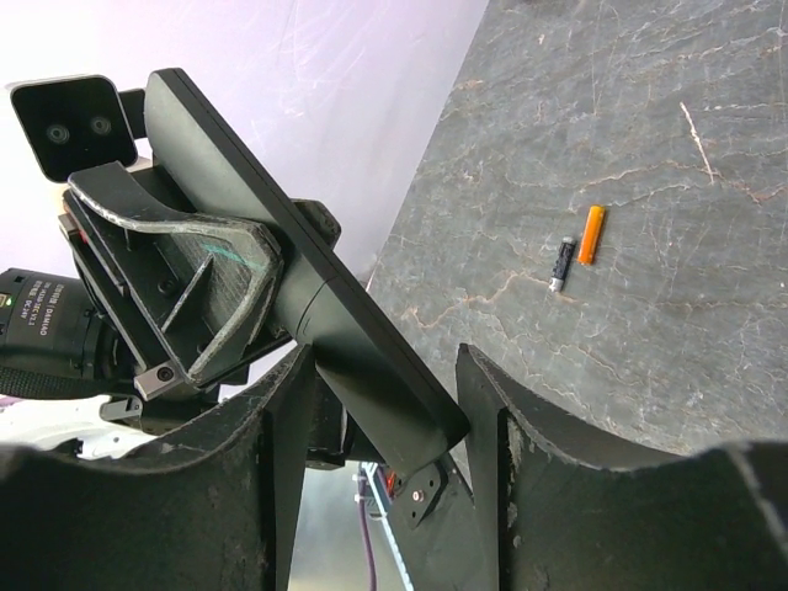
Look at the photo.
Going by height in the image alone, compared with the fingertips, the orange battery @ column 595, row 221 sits higher.
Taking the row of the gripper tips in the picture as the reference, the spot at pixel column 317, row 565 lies below it.
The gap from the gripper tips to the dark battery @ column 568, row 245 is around 0.26 m.
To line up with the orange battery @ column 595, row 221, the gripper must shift right.
